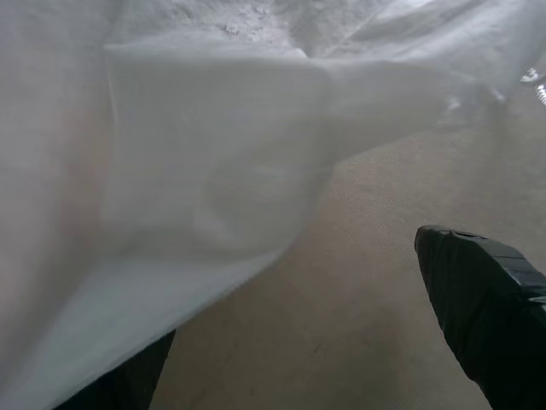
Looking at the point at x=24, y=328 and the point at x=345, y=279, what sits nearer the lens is the point at x=345, y=279.
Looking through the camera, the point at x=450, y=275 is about eight centimetres away.
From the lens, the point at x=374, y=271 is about eleven centimetres away.
